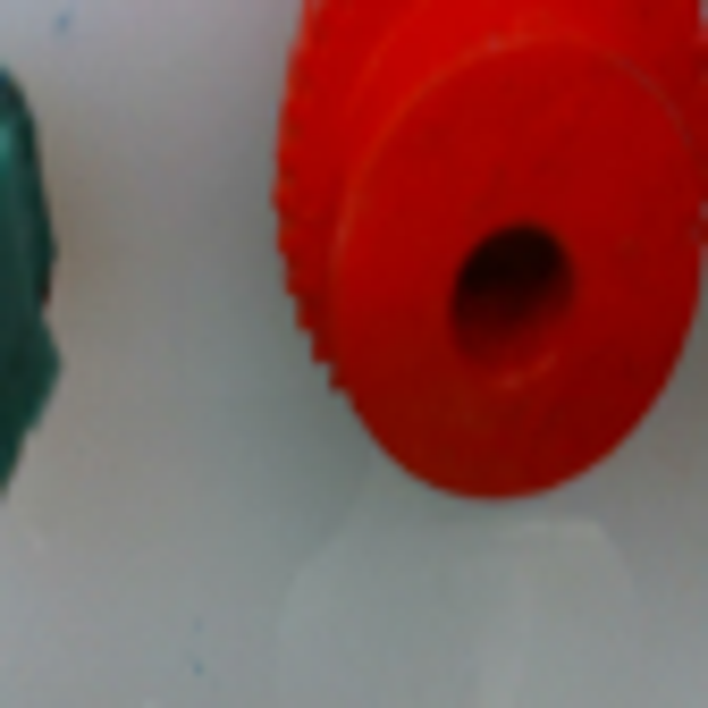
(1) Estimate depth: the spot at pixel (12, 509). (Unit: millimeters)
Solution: Estimated at 280 mm.
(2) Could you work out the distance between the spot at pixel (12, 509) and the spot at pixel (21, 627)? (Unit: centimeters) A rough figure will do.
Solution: About 7 cm.
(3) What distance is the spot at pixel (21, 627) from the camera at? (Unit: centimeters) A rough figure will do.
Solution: Around 30 cm.
